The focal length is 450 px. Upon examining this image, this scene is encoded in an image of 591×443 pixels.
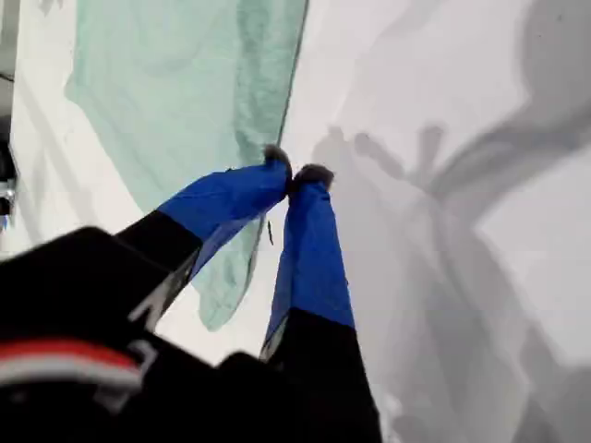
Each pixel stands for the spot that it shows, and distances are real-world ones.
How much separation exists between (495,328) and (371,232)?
0.175 feet

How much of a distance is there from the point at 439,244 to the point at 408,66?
0.061 meters

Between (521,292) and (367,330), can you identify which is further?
(367,330)

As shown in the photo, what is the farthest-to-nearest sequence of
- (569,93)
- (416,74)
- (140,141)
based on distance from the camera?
(140,141) → (416,74) → (569,93)

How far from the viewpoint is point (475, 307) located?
0.484ft

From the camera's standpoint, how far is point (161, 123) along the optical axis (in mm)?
298

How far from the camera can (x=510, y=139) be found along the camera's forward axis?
5.27 inches

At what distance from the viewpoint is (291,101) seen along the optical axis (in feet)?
0.652

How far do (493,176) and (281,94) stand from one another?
0.101 meters

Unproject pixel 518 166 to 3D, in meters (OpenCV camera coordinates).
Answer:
(0.066, -0.016, 0.133)

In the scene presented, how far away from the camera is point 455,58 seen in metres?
0.144

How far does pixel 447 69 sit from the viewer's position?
146 millimetres

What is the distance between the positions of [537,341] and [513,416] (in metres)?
0.027

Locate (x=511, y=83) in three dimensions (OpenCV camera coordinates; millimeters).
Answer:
(63, -40, 132)

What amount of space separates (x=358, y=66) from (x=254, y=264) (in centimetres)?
11.4

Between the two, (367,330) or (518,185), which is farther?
(367,330)

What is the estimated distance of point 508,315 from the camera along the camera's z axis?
14.0cm

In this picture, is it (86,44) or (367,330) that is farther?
(86,44)

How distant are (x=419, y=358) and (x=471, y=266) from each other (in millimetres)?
41

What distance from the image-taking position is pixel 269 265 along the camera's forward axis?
0.227 m

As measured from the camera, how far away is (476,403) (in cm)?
15.1

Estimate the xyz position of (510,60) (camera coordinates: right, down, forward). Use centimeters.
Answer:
(6.2, -4.6, 13.1)

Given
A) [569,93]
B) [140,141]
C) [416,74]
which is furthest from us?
[140,141]
